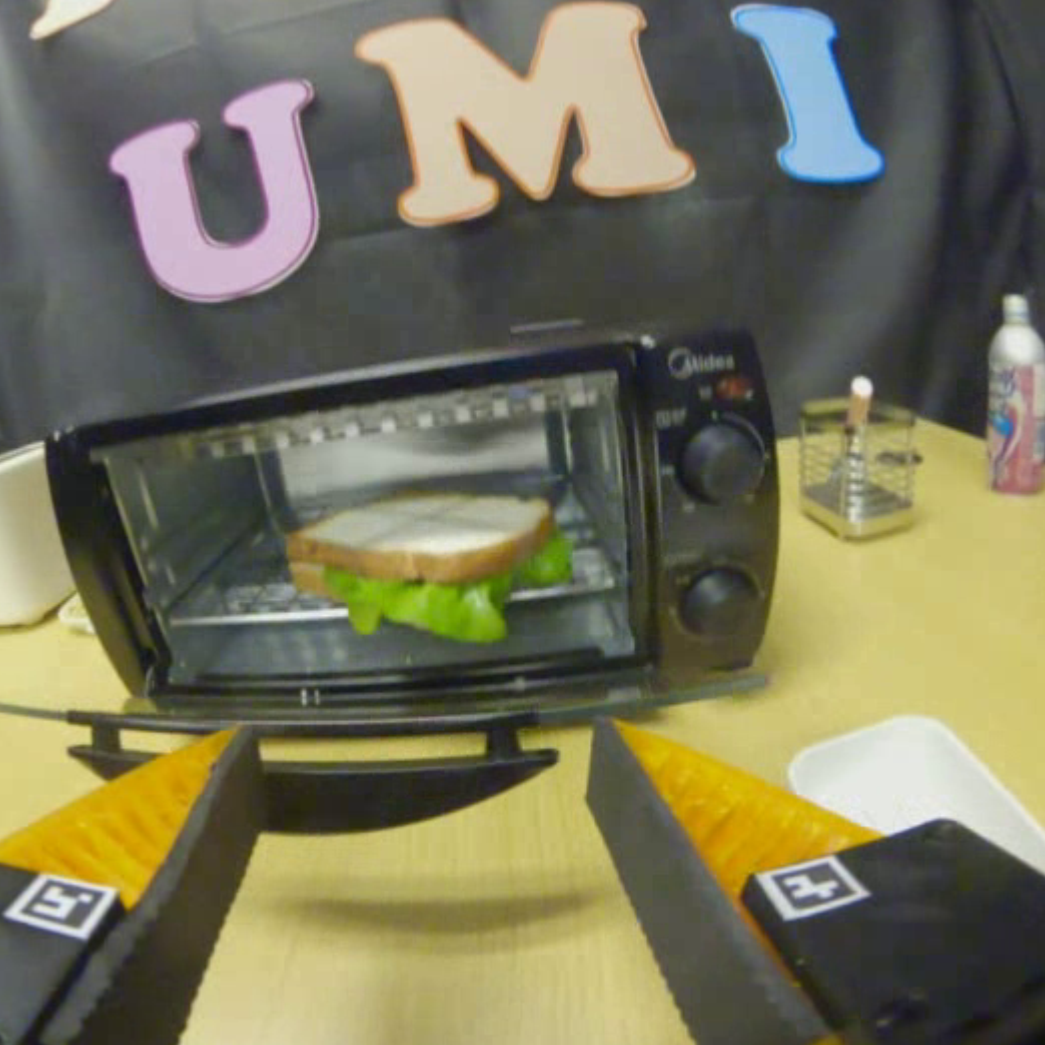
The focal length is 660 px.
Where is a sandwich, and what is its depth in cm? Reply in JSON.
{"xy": [425, 555], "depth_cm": 28.5}
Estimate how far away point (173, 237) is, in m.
0.75
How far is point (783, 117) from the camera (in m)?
0.58
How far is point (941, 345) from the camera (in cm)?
64.7
